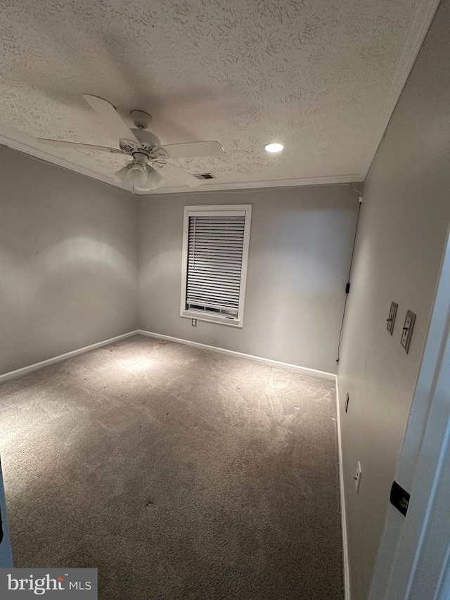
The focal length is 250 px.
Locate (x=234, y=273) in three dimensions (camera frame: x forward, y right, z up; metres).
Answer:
(3.62, 0.14, 0.39)

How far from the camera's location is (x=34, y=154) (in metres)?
2.65

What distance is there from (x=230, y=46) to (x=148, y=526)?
8.23ft

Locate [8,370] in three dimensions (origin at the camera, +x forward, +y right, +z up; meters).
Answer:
(2.72, -2.40, -0.78)

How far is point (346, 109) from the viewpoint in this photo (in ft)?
5.24

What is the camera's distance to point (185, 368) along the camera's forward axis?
325 centimetres

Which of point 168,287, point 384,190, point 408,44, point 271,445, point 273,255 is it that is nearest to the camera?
point 408,44

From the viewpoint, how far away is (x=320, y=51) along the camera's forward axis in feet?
3.90

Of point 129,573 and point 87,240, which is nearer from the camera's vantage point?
point 129,573

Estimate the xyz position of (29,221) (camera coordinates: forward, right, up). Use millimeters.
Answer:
(2719, -2163, 873)

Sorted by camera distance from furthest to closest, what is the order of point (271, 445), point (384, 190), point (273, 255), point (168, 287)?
point (168, 287) > point (273, 255) > point (271, 445) > point (384, 190)

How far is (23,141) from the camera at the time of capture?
2.48 metres

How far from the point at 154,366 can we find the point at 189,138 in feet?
8.59

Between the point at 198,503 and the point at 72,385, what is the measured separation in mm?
1947

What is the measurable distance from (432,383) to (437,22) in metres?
1.26

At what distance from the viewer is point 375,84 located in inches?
53.9

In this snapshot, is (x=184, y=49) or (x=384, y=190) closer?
(x=184, y=49)

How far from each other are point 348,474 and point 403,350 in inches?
44.4

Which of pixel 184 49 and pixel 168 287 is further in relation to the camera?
pixel 168 287

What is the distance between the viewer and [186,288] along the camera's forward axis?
4000 millimetres

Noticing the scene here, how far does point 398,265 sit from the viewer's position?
3.32 feet

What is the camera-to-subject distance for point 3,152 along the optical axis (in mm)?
2432

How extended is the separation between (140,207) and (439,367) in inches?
175
